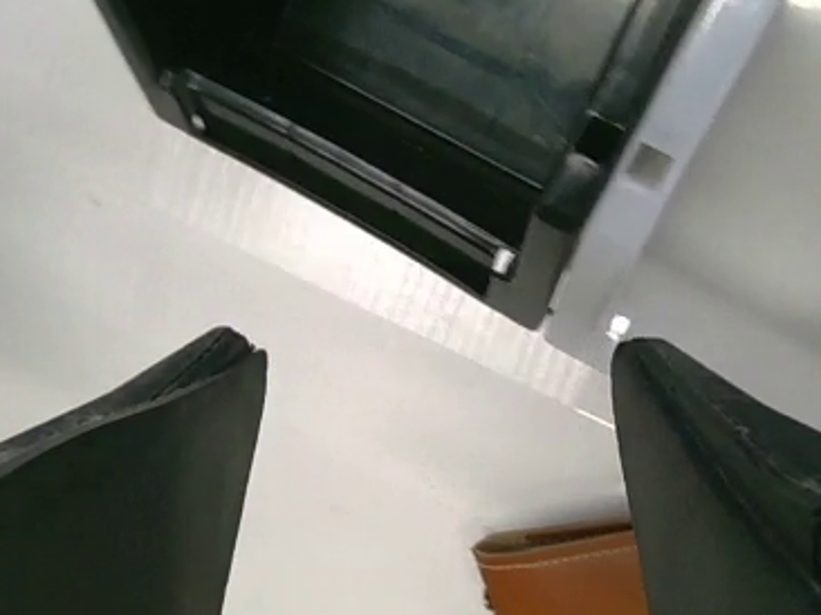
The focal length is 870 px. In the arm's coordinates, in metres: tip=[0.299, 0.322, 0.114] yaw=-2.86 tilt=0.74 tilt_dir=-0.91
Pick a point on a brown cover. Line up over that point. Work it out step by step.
Brown cover: pixel (561, 586)
Going straight down, the gripper lands at: (512, 294)
Error right in the image ≈ 0.007 m
Error up in the image ≈ -0.092 m
Image right, in the arm's axes = (cos(yaw), sin(yaw)) = (cos(-2.86), sin(-2.86)) = (-0.961, -0.278)
Image up, in the arm's axes = (-sin(yaw), cos(yaw)) = (0.278, -0.961)
Move = error right × image right + error up × image up = 0.007 × (-0.961, -0.278) + (-0.092) × (0.278, -0.961) = (-0.032, 0.086) m
New position = tip + move = (0.299, 0.322) + (-0.032, 0.086) = (0.267, 0.408) m
Length of the move = √((-0.032)² + 0.086²) = 0.092 m
Lined up already (within 0.02 m)? 0.092 ≥ 0.02, so no
